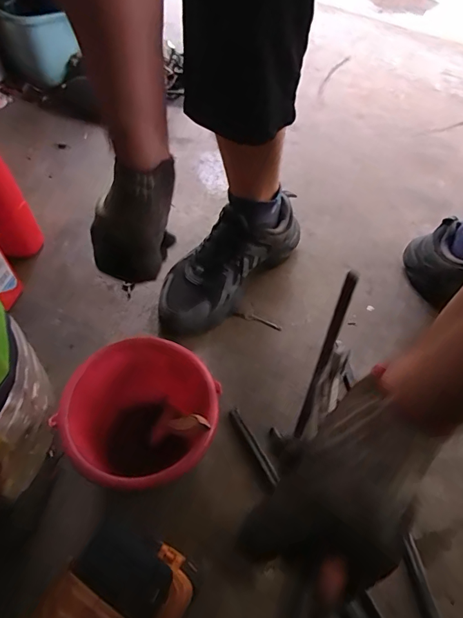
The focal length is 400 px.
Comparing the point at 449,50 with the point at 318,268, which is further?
the point at 449,50

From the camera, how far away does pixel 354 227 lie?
0.763 metres

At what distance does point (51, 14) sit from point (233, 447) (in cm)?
96.7

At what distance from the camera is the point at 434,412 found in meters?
0.206

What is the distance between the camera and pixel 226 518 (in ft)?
1.506

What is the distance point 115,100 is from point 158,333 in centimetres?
34.3

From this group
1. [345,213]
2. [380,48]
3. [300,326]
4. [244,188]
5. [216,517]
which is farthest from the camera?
[380,48]

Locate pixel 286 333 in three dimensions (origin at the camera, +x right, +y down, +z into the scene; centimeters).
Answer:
(8.2, 3.7, 60.3)

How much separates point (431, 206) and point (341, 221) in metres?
0.183

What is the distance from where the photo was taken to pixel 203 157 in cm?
88.6

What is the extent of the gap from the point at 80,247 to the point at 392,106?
86.7 cm

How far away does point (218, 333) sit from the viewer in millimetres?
596

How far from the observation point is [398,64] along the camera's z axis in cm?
124.2

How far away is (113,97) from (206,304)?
0.997 feet

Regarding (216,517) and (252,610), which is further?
(216,517)

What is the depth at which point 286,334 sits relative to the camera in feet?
1.976

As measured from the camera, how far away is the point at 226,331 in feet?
1.963

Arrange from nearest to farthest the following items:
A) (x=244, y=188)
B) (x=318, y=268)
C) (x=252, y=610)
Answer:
(x=252, y=610) → (x=244, y=188) → (x=318, y=268)

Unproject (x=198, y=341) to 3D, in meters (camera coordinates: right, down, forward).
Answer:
(-0.048, 0.048, 0.595)

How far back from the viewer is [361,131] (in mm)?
916

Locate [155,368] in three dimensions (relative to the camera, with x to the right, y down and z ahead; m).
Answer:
(-0.080, 0.063, 0.428)

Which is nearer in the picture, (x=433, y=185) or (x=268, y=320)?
(x=268, y=320)

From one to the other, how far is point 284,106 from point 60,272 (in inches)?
17.52
